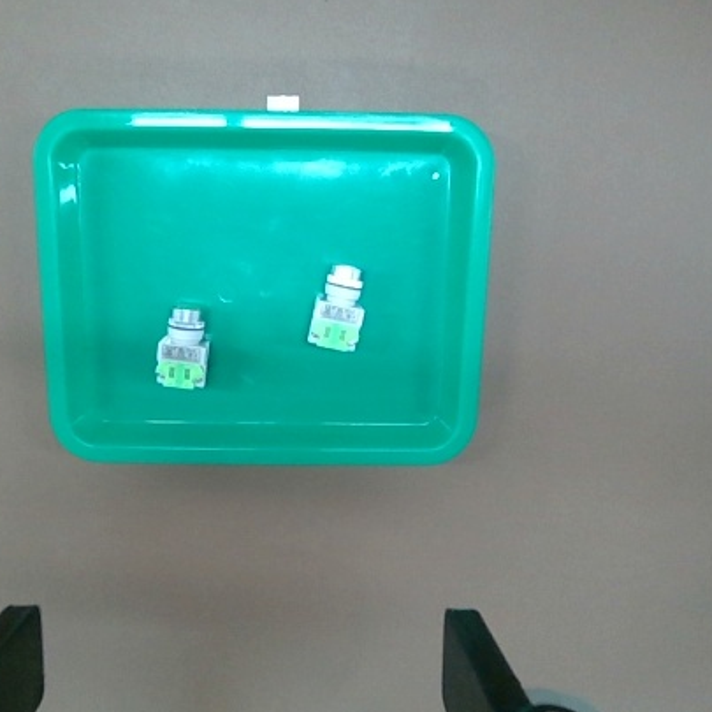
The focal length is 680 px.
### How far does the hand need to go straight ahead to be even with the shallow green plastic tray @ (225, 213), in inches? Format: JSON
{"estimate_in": 15}

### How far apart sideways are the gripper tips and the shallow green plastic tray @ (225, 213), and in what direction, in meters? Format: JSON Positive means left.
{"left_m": 0.04}

